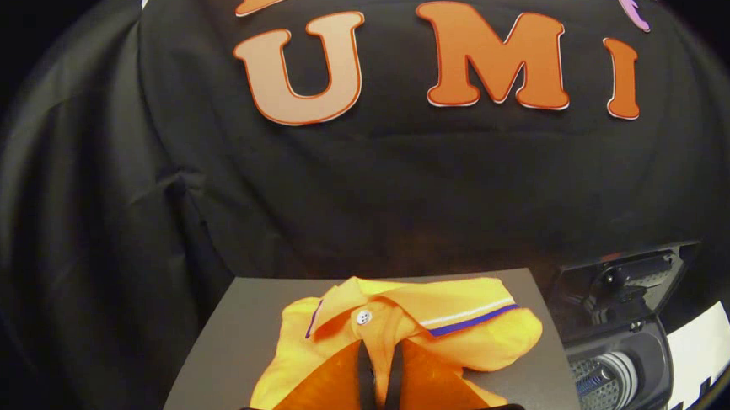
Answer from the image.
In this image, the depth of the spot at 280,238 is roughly 79.0cm.
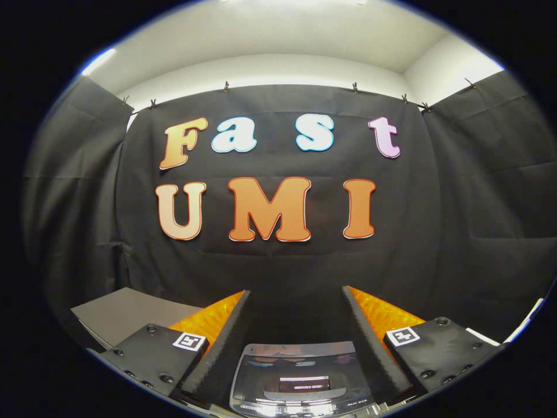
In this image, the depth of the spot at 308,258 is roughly 81.7cm.
